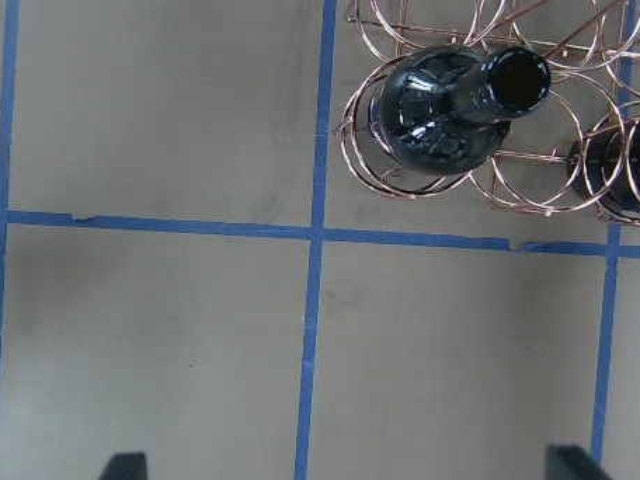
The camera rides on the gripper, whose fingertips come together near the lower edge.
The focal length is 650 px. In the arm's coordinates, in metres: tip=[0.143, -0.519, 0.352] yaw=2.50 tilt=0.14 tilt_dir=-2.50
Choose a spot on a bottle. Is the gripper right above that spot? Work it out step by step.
Bottle: at (445, 107)
Spot straight below the gripper: (293, 306)
Error right in the image ≈ 0.071 m
Error up in the image ≈ 0.117 m
Image right, in the arm's axes = (cos(yaw), sin(yaw)) = (cos(2.50), sin(2.50)) = (-0.801, 0.598)
Image up, in the arm's axes = (-sin(yaw), cos(yaw)) = (-0.598, -0.801)
Move = error right · image right + error up · image up = 0.071 · (-0.801, 0.598) + 0.117 · (-0.598, -0.801) = (-0.127, -0.051) m
Target = tip + move = (0.143, -0.519) + (-0.127, -0.051) = (0.016, -0.570) m
Length of the move = √((-0.127)² + (-0.051)²) = 0.137 m
Lined up (within 0.02 m)? 0.137 ≥ 0.02, so no
